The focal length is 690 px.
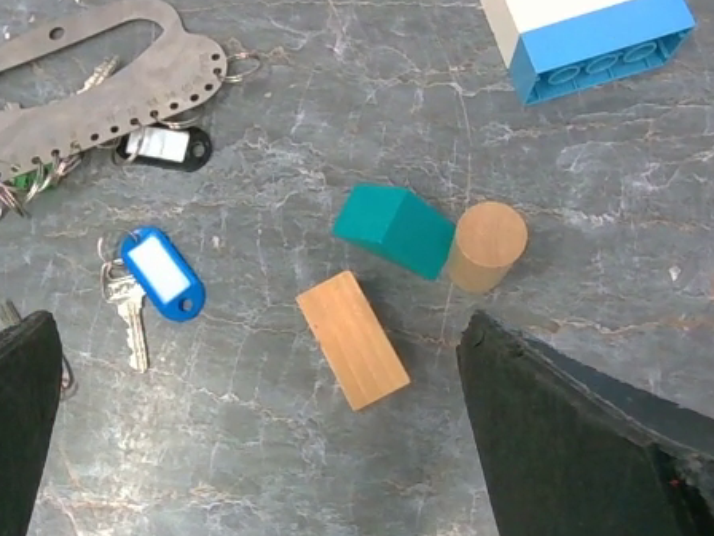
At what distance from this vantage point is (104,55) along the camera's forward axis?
330 mm

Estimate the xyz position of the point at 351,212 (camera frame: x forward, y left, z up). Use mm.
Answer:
(299, 3, 24)

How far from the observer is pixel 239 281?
301 mm

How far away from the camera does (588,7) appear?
286mm

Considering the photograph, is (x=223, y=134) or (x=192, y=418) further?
(x=223, y=134)

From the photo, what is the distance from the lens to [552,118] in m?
0.310

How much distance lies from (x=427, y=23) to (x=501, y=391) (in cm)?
23.8

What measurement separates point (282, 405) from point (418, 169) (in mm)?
118

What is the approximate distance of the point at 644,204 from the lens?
30.1cm

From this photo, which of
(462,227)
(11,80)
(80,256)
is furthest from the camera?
(11,80)

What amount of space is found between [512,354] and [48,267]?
25.0 centimetres

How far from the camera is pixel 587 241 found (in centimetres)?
29.8

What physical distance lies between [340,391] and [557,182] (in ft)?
0.418

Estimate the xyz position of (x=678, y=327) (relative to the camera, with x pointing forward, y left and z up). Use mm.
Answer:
(289, -125, -23)

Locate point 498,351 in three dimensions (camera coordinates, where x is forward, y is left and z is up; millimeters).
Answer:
(131, -25, -15)

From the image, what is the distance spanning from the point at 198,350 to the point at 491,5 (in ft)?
0.654

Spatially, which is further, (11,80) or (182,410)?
(11,80)

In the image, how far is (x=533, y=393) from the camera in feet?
0.373

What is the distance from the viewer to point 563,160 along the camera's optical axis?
12.06 inches

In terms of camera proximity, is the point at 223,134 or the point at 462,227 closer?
the point at 462,227

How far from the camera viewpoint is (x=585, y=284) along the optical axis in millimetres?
295

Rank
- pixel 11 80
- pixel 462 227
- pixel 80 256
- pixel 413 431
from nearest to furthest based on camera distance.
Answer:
1. pixel 462 227
2. pixel 413 431
3. pixel 80 256
4. pixel 11 80

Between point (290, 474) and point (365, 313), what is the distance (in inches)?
2.92
